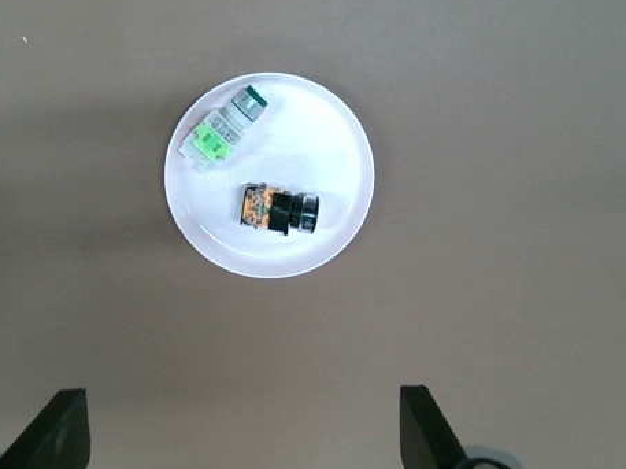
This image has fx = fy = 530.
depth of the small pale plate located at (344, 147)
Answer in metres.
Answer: Approximately 0.471 metres
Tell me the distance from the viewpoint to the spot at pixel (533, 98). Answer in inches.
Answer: Approximately 18.7 inches
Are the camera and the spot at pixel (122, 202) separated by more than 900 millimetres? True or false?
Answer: False
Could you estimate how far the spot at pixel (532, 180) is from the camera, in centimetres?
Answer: Approximately 49.9 centimetres
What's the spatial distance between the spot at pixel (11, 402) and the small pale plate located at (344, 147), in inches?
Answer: Approximately 16.6 inches
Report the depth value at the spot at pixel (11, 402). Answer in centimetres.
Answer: Approximately 52.8 centimetres
